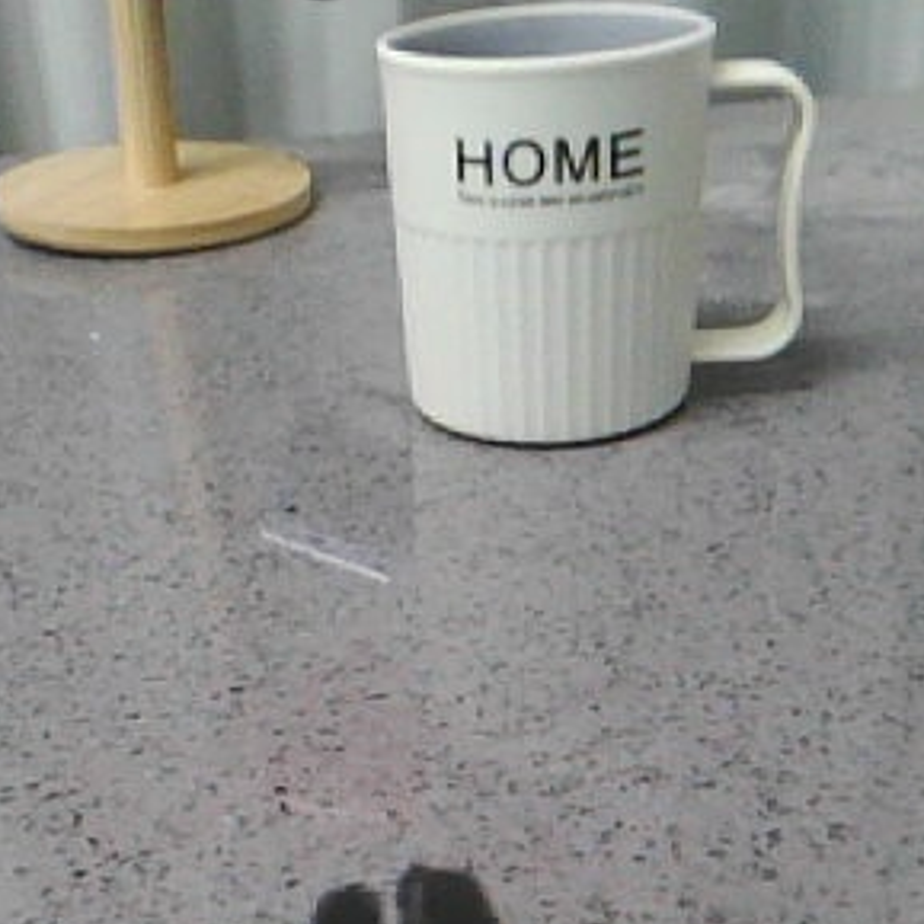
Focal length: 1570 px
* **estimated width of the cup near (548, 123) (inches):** 4.1
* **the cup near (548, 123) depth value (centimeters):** 36.3
